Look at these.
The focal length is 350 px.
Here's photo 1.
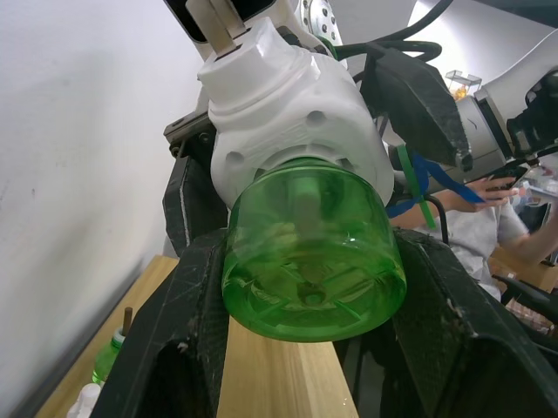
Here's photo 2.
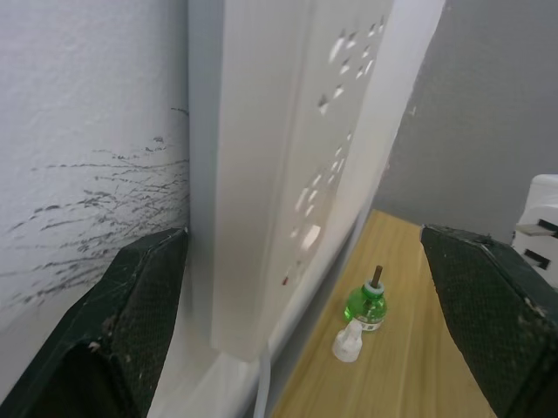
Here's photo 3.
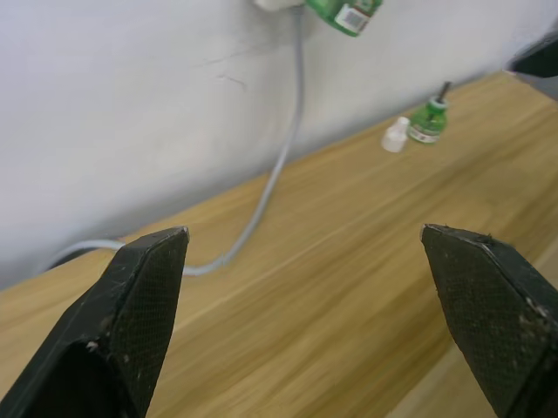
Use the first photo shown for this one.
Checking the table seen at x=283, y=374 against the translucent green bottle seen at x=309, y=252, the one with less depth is the translucent green bottle.
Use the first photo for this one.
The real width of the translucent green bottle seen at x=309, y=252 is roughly 1.6 inches.
